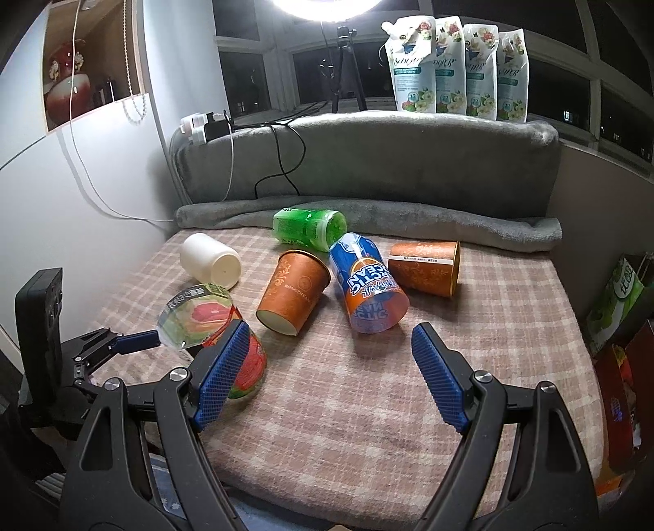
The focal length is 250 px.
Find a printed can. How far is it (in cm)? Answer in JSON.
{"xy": [375, 301], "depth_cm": 23.4}
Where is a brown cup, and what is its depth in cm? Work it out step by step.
Location: (296, 286)
Edge pixels: (278, 331), (311, 254)
Size in pixels = √((311 − 278)² + (331 − 254)²) = 84 px
Actual size ≈ 9.6 cm
Distance = focal length × actual size ÷ size in pixels = 250 × 9.6 ÷ 84 = 28.6 cm
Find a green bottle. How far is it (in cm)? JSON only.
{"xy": [316, 229], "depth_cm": 36.3}
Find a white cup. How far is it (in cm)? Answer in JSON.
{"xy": [205, 259], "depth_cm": 32.0}
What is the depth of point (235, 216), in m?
0.504
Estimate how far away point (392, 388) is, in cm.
20.7
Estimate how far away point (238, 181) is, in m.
0.503
